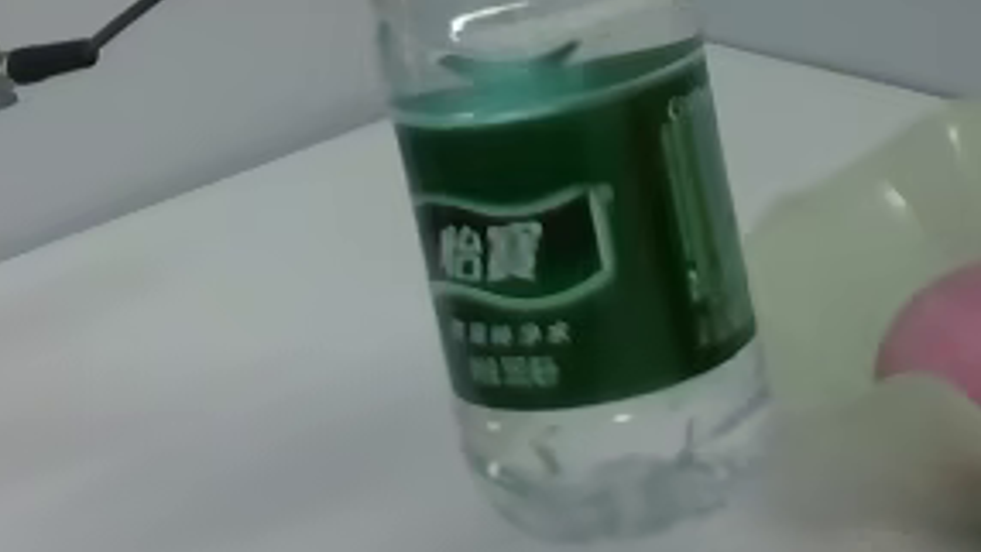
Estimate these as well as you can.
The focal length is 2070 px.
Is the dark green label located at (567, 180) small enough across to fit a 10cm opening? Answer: Yes
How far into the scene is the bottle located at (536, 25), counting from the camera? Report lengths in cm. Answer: 36
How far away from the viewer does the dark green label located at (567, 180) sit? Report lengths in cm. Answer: 36
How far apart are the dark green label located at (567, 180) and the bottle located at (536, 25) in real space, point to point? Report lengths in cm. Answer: 3
